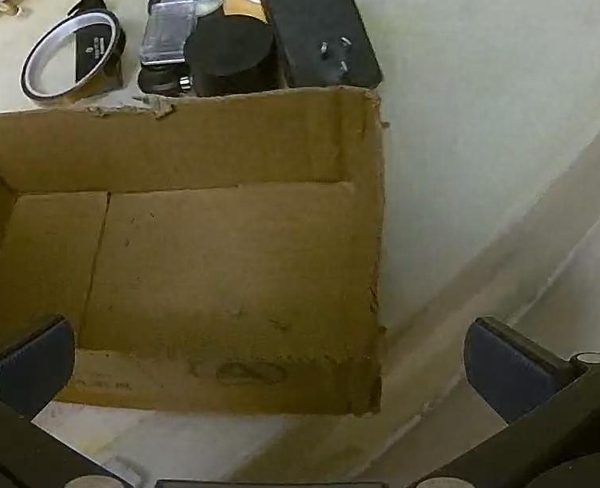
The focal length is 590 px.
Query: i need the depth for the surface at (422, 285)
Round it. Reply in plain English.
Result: Around 12 inches.
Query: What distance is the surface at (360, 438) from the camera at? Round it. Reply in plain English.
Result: The surface at (360, 438) sits about 12 inches away.
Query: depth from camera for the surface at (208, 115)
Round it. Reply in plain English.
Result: Around 12 inches.
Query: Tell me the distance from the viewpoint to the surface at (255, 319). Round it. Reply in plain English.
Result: The camera is 12 inches from the surface at (255, 319).
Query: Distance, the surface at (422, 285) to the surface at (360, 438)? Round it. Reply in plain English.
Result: Estimated: 3 inches.
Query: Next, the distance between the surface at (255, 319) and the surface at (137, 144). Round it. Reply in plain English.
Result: My estimate is 4 inches.
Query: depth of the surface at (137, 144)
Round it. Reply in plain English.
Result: Its depth is about 12 inches.
